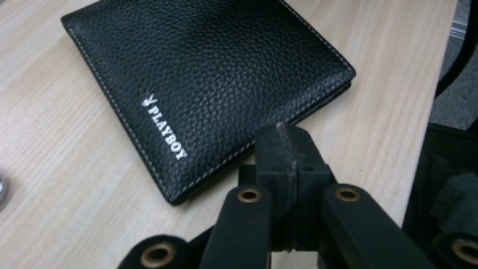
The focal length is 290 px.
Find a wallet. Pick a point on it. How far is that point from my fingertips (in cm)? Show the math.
Where the fingertips would meet: at (283, 144), depth ≈ 11.2 cm
Wallet: at (215, 67), depth ≈ 13.2 cm
Forward = object depth − fingertip depth = 13.2 − 11.2 = 2.0 cm
Right of the fingertips ≈ -2.9 cm
Down from the fingertips ≈ -3.4 cm
Straight-line distance = √(forward² + right² + down²) = √(2.0² + (-2.9)² + (-3.4)²) = 4.9 cm
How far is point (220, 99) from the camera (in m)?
0.125
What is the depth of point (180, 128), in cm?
11.9
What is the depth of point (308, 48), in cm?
13.7
